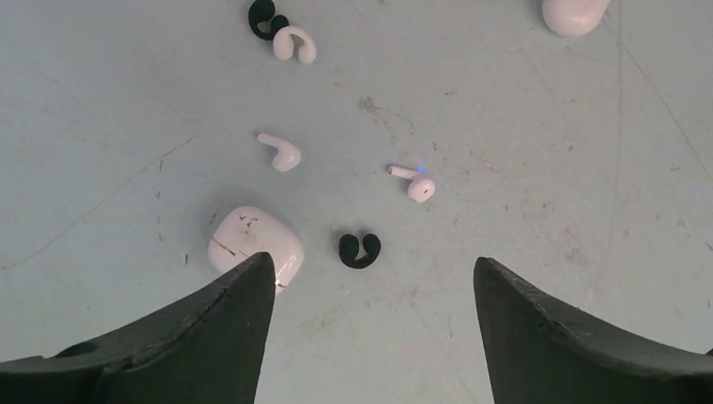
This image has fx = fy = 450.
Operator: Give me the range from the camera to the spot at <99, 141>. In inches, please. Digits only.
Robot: 11
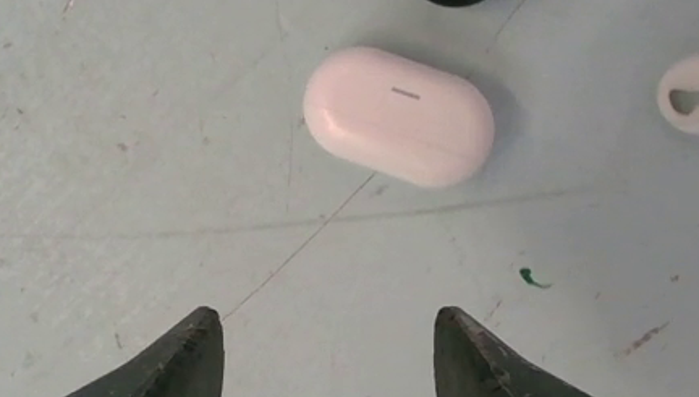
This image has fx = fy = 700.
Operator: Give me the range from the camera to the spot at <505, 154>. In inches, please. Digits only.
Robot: 10
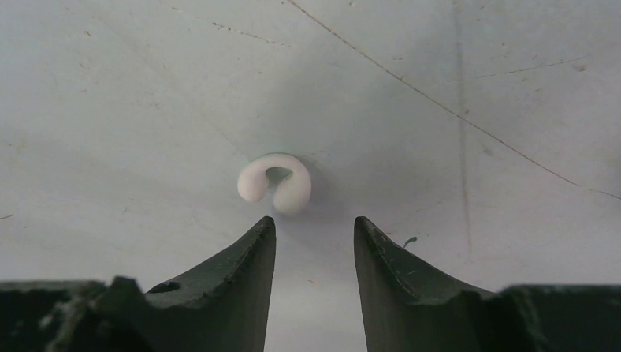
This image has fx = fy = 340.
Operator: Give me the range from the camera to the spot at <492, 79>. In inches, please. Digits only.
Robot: 4
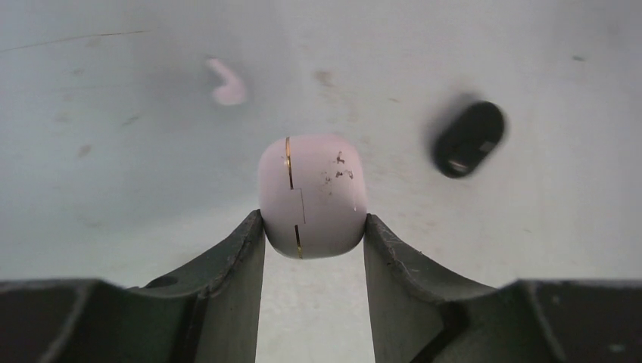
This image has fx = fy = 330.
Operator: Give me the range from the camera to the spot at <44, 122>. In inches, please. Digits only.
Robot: 7
